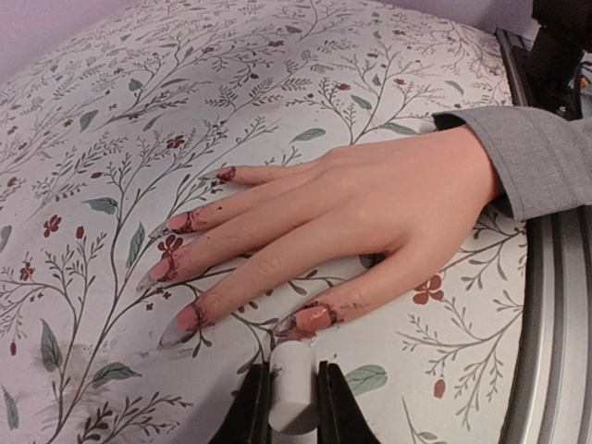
The spot at (202, 367) appears at a camera distance of 12.1 cm.
The white brush handle at pixel (294, 375) appears at a camera distance of 8.3 cm.
The floral tabletop at pixel (112, 120) appears at a camera distance of 23.2 cm.
The thumbnail at pixel (310, 320) appears at a camera distance of 12.2 cm.
The spot at (333, 165) appears at a camera distance of 15.0 cm.
The spot at (454, 44) appears at a camera distance of 32.9 cm.
